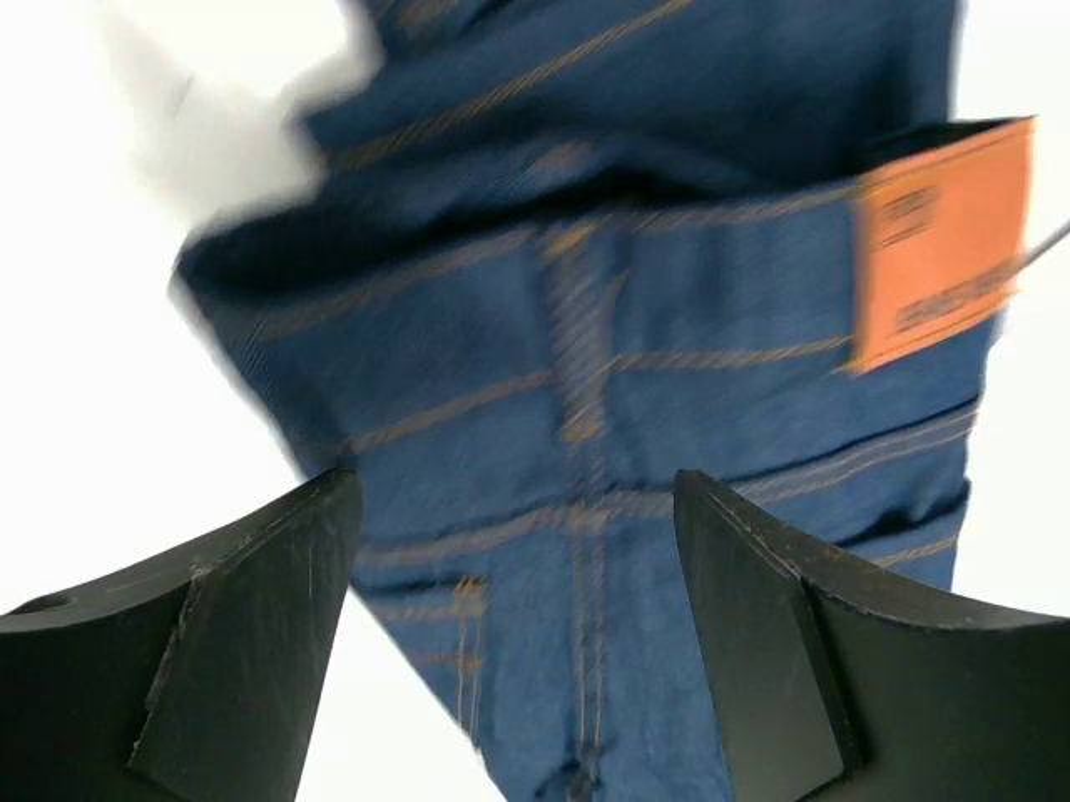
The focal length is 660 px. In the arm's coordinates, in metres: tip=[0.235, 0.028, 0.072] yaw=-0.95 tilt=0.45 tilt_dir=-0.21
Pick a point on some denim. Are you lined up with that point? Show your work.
Denim: at (585, 420)
Spot straight below the gripper: (479, 413)
Gap right in the picture ≈ 0.029 m
Gap up in the picture ≈ -0.007 m
Picture right, in the arm's axes = (cos(yaw), sin(yaw)) = (cos(-0.95), sin(-0.95)) = (0.582, -0.813)
Picture up, in the arm's axes = (-sin(yaw), cos(yaw)) = (0.813, 0.582)
Move = gap right * picture right + gap up * picture up = 0.029 * (0.582, -0.813) + (-0.007) * (0.813, 0.582) = (0.011, -0.028) m
Target = tip + move = (0.235, 0.028) + (0.011, -0.028) = (0.246, 0.000) m
Distance to move = sqrt(0.011^2 + (-0.028)^2) = 0.030 m
Lined up (within 0.02 m)? 0.030 >= 0.02, so no
